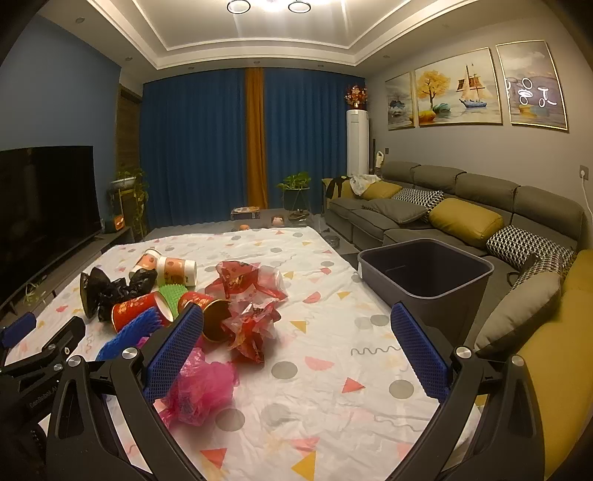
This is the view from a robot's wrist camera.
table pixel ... (334, 370)
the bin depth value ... 0.52 m.
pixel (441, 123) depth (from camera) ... 1.91 m.
